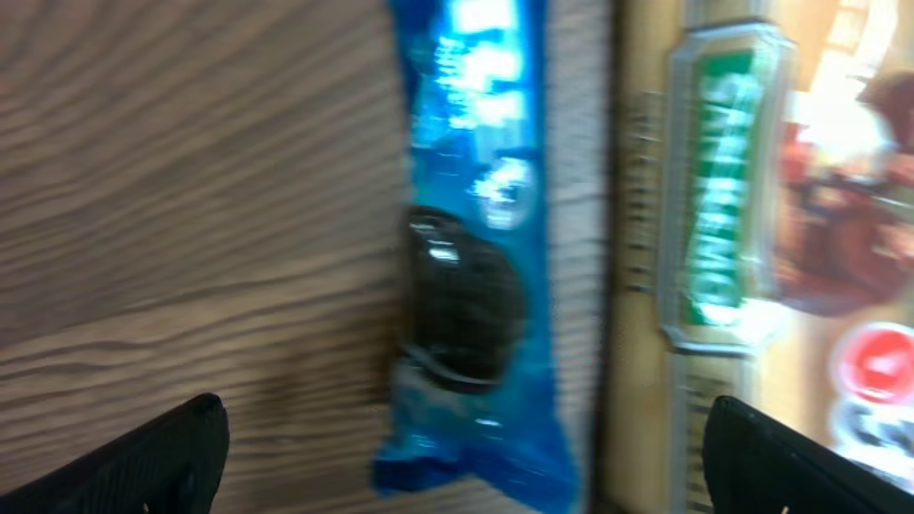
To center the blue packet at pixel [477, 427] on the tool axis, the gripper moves 0.6 centimeters to the right and 1.9 centimeters down.
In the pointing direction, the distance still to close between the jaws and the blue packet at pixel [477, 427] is 1.6 centimeters.
